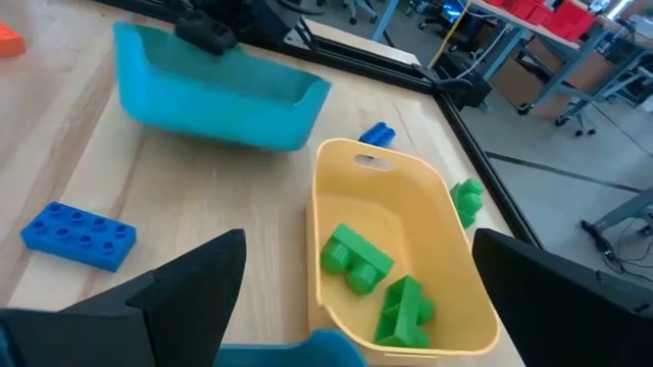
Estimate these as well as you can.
Query: Would the claim 'the blue block located at <71, 233> sits to the left of the green block located at <350, 255> from the camera's view' be a mistake?
Result: no
Query: If the image were mirrored left to right before planning, on which side, left or right, would the orange block located at <12, 42> appear?
Result: right
Query: To make the green block located at <350, 255> bump the orange block located at <12, 42> by a sideways shove, should the shove go rightward or leftward, as the camera sees it?
Result: leftward
Query: If you crop this photo from the bottom edge upward, is the blue block located at <71, 233> the last of the two to be cut away, compared with the orange block located at <12, 42>?
Result: no
Query: To stretch a string straight from the camera to one object, which needs the longer string, the orange block located at <12, 42> or the blue block located at <71, 233>?
Result: the orange block
Query: Using the usual image convention with the origin at the top-left corner, which has a greater row index: the orange block located at <12, 42> or the green block located at <350, 255>?
Result: the green block
